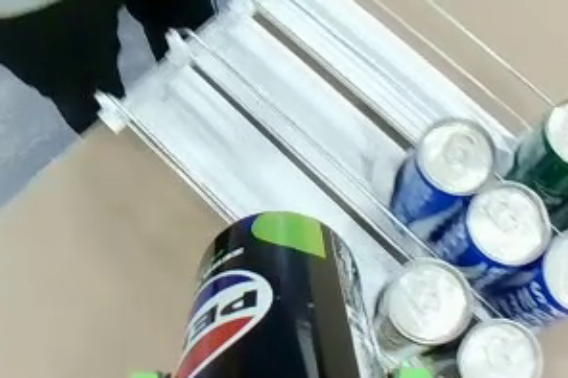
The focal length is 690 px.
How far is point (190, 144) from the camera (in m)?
0.559
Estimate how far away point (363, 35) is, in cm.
58.8
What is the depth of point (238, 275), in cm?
16.2
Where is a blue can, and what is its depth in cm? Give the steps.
Position in the image: (448, 165)
Edges: (415, 149), (468, 199)
Span in the image = √((468 − 415)² + (199 − 149)²) = 73 px
Physical span ≈ 4.4 cm
Depth = focal length × physical span / span in the image = 690 × 4.4 / 73 = 41.6 cm
